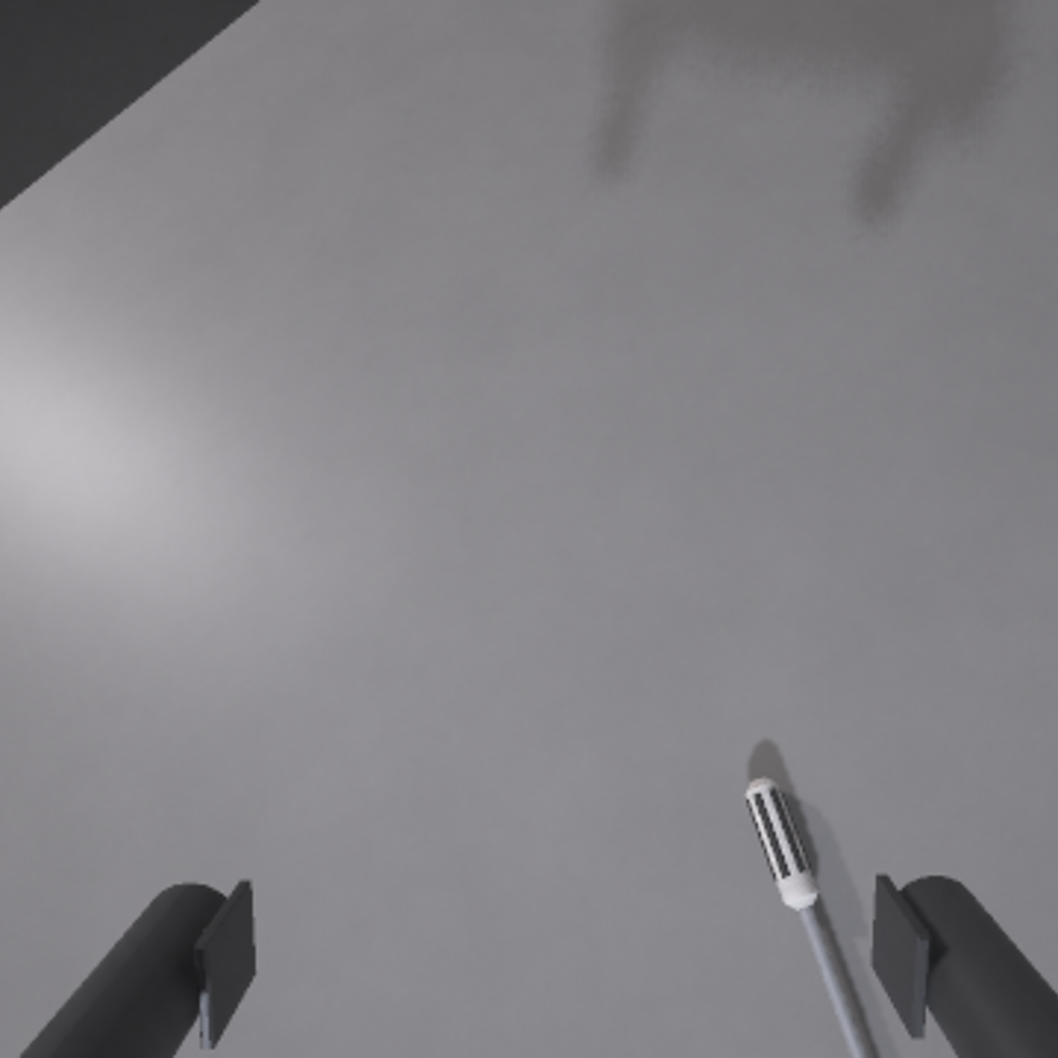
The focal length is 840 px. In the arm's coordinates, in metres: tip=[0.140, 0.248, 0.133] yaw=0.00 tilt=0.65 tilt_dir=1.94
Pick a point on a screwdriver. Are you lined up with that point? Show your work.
Screwdriver: at (797, 891)
Going straight down, the gripper lands at: (711, 935)
Offset right in the picture ≈ 0.031 m
Offset up in the picture ≈ 0.012 m
Picture right, in the arm's axes = (cos(yaw), sin(yaw)) = (cos(0.00), sin(0.00)) = (1.000, 0.000)
Picture up, in the arm's axes = (-sin(yaw), cos(yaw)) = (0.000, 1.000)
Move = offset right * picture right + offset up * picture up = 0.031 * (1.000, 0.000) + 0.012 * (0.000, 1.000) = (0.031, 0.012) m
Goal = tip + move = (0.140, 0.248) + (0.031, 0.012) = (0.171, 0.260) m
Distance to move = sqrt(0.031^2 + 0.012^2) = 0.033 m
Lined up (within 0.02 m)? 0.033 >= 0.02, so no
